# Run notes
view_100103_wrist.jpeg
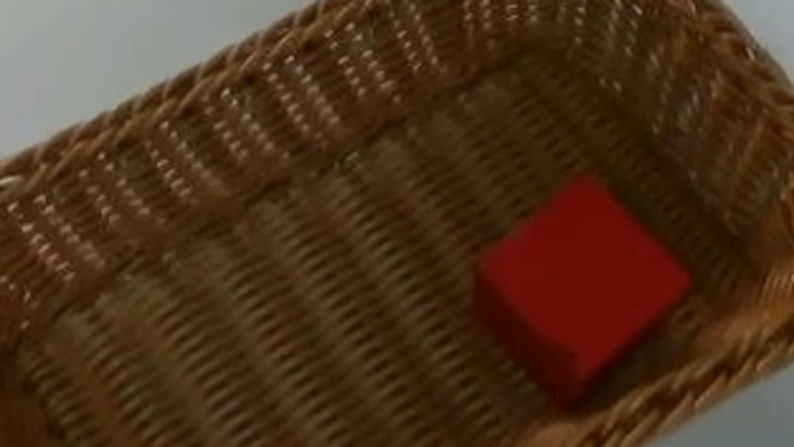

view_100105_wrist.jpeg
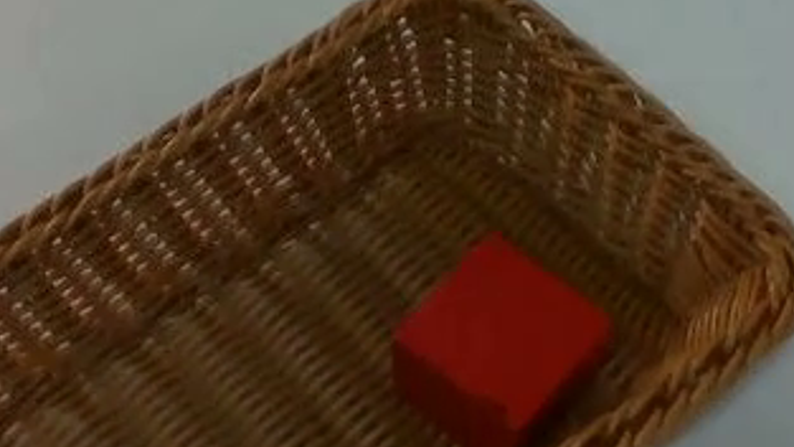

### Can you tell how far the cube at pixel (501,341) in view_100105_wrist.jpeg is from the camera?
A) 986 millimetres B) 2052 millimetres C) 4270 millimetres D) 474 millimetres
D

